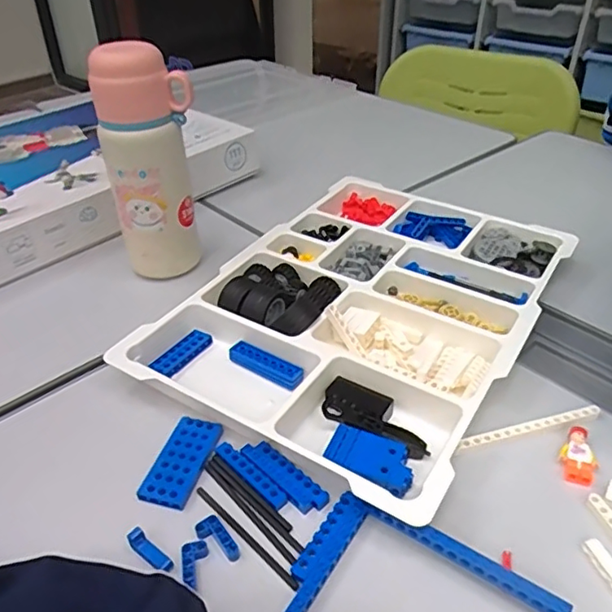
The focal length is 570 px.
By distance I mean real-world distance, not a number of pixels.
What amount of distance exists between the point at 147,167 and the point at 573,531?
41.5cm

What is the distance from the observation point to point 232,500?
37.2 cm

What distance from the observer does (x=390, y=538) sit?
0.35 metres

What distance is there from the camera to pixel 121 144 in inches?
18.49

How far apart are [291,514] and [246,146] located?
503 mm

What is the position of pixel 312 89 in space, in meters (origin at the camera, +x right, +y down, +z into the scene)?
(0.013, -0.396, 1.039)

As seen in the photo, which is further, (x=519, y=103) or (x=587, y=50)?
(x=587, y=50)

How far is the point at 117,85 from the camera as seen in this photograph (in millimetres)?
452

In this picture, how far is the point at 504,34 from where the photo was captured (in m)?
2.11

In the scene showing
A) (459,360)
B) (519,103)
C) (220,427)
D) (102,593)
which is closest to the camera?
(102,593)

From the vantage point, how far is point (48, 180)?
61.8cm

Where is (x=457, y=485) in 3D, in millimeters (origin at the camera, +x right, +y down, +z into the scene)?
(98, 116, 367)

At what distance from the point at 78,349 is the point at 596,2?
2004 mm

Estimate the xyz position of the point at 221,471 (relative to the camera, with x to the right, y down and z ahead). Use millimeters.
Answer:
(-57, 112, 386)

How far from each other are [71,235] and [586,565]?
52.3 cm

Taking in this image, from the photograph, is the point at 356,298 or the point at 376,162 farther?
the point at 376,162

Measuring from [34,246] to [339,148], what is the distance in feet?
2.36

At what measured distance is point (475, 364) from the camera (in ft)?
1.48

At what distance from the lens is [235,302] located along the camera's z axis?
482 mm

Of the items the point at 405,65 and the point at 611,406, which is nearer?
the point at 611,406

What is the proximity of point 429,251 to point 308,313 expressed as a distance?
163mm

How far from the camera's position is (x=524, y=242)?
0.58 m

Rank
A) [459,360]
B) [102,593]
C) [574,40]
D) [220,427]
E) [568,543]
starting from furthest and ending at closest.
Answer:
1. [574,40]
2. [459,360]
3. [220,427]
4. [568,543]
5. [102,593]
